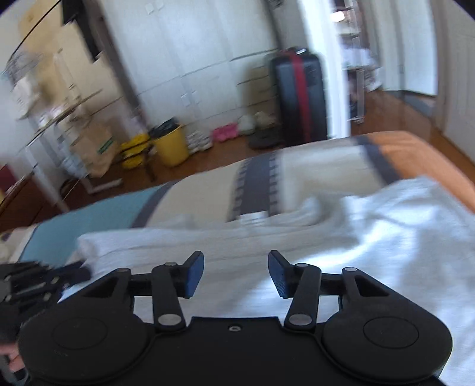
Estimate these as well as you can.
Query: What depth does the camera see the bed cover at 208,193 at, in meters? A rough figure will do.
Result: 0.32 meters
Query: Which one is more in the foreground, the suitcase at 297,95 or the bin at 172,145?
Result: the suitcase
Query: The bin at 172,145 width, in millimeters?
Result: 201 millimeters
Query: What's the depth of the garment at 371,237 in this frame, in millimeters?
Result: 171 millimeters
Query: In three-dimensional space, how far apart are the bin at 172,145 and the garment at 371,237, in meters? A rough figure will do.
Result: 1.30 meters
